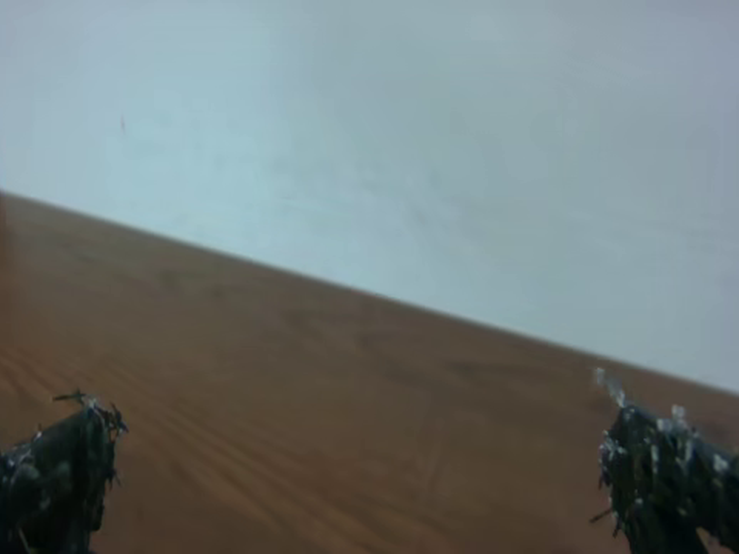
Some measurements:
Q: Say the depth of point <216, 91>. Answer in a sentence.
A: That's 63.8 cm.
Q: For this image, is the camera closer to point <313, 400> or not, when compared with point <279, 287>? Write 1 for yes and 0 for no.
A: 1
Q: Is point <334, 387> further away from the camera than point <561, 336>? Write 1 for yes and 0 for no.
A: 0
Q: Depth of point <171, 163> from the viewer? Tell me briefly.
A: Roughly 71.0 cm from the viewpoint.
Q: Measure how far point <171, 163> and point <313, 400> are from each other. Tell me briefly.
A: About 44.5 cm, straight-line.
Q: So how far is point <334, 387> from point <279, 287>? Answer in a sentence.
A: It comes to 22.0 cm.
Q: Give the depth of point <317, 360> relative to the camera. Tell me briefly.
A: 51.1 cm, roughly.
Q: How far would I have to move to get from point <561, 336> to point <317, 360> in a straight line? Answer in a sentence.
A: I get 27.7 cm.
